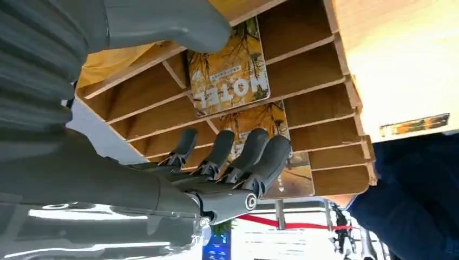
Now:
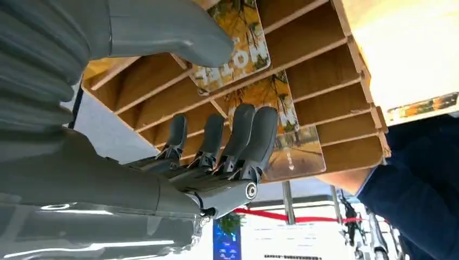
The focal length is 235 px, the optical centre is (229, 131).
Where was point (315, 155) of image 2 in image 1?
[305, 179]
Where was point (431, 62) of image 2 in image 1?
[424, 88]
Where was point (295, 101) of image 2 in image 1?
[290, 128]
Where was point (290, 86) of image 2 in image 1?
[286, 114]
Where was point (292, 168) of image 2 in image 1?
[281, 189]
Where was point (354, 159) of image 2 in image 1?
[344, 185]
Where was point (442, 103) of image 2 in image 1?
[433, 122]
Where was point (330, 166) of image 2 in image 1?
[319, 190]
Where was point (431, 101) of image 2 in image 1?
[422, 120]
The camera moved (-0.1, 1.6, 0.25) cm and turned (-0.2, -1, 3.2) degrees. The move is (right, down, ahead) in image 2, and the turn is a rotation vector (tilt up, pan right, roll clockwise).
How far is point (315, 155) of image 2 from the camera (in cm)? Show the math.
In image 1: (305, 179)
Lens distortion: small
Without the rotation = (305, 179) rotated by (0.2, 1, -3.2) degrees = (312, 174)
Shift in y = 174 − 155 = 19 px
Pixels from centre = 174 − 131 = 43 px
Depth = (focal length × move down − pixels from centre × move ahead) ÷ shift = (235 × 1.6 − 43 × 0.25) ÷ 19 = (376 − 10.75) ÷ 19 = 365.25 ÷ 19 = 19.2 cm
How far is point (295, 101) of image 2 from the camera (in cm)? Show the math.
In image 1: (290, 128)
Lens distortion: small
Without the rotation = (290, 128) rotated by (0.2, 1, -3.2) degrees = (294, 124)
Shift in y = 124 − 101 = 23 px
Pixels from centre = 124 − 131 = -7 px
Depth = (focal length × move down − pixels from centre × move ahead) ÷ shift = (235 × 1.6 − (-7) × 0.25) ÷ 23 = (376 − (-1.75)) ÷ 23 = 377.75 ÷ 23 = 16.4 cm
